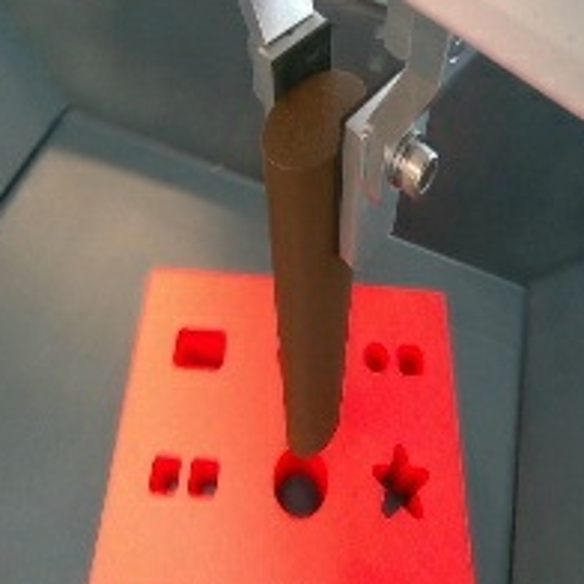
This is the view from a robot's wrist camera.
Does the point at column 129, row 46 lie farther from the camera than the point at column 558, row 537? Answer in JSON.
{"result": true}
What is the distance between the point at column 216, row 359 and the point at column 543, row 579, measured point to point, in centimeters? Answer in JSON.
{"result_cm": 26.2}
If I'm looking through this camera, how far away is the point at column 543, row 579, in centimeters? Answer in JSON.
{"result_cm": 30.6}
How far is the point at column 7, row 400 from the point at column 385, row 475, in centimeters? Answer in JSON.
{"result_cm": 29.5}
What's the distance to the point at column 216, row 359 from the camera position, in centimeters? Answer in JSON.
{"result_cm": 37.1}
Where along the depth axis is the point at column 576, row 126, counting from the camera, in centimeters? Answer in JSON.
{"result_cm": 34.0}
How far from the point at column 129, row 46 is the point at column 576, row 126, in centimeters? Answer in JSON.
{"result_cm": 38.6}
